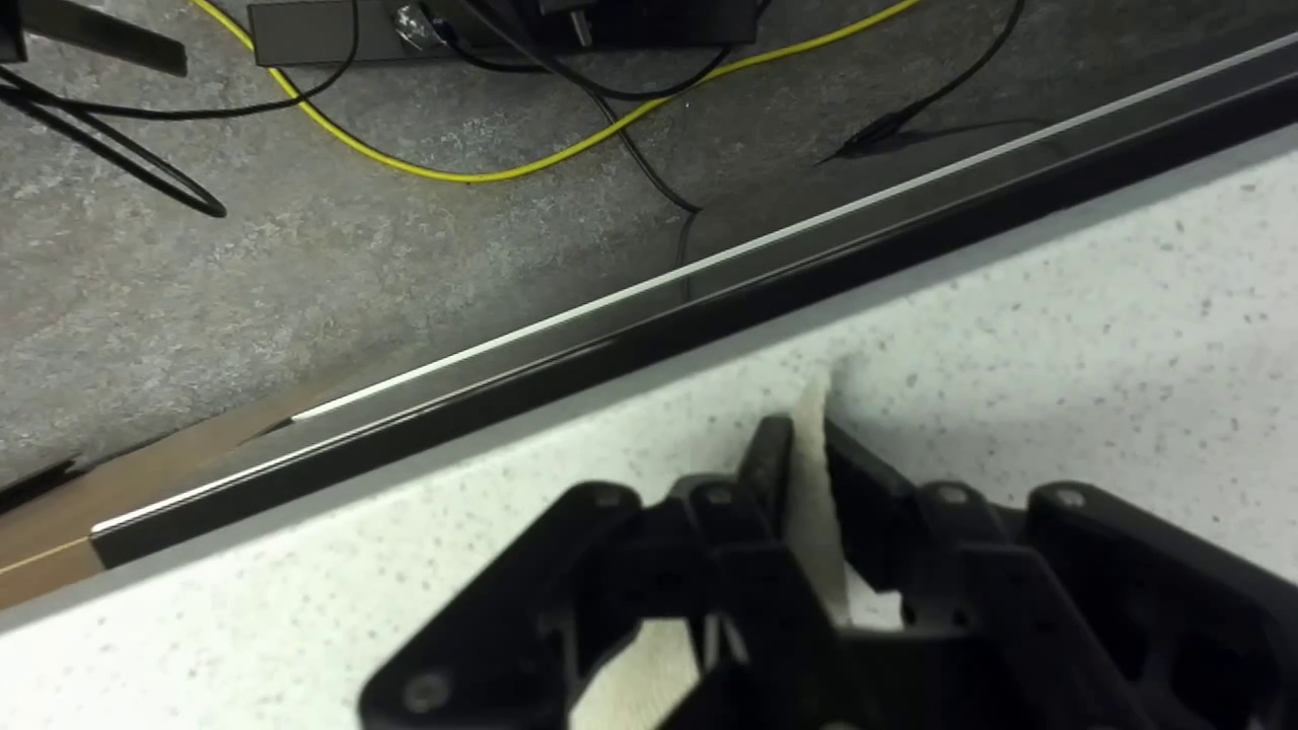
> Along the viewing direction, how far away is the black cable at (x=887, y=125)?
1057 mm
